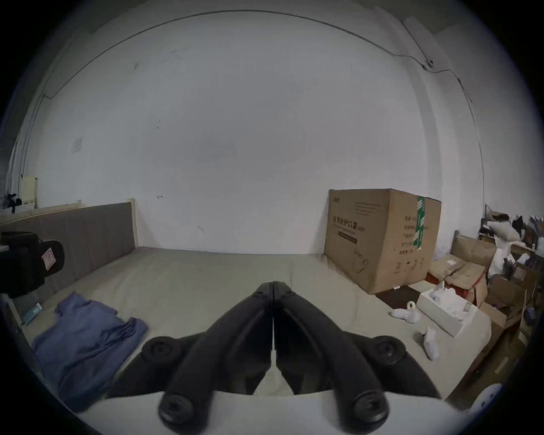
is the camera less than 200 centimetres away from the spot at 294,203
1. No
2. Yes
2. Yes
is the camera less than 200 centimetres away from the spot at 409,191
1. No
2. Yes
2. Yes
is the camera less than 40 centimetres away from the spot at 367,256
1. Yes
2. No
2. No
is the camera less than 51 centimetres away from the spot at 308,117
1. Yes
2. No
2. No
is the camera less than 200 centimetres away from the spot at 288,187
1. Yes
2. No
1. Yes
